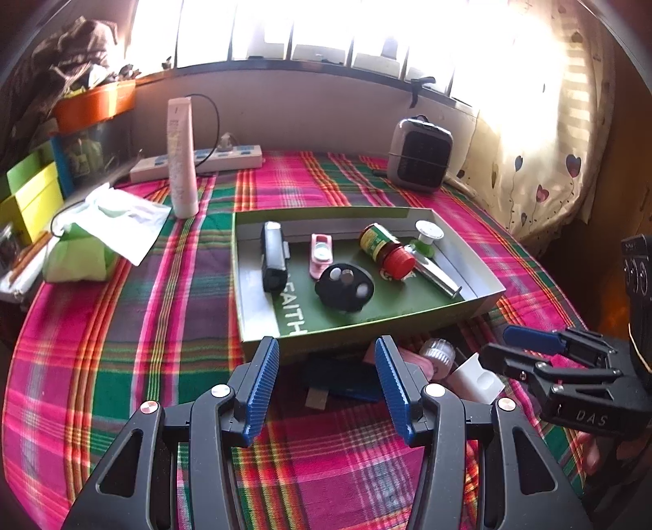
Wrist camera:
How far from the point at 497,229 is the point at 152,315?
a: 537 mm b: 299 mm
a
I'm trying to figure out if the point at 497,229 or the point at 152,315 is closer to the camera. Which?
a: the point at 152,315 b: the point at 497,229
a
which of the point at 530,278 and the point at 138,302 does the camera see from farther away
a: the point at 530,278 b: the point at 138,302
a
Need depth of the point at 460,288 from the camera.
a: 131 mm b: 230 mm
b
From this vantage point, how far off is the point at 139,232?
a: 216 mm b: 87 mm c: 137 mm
a
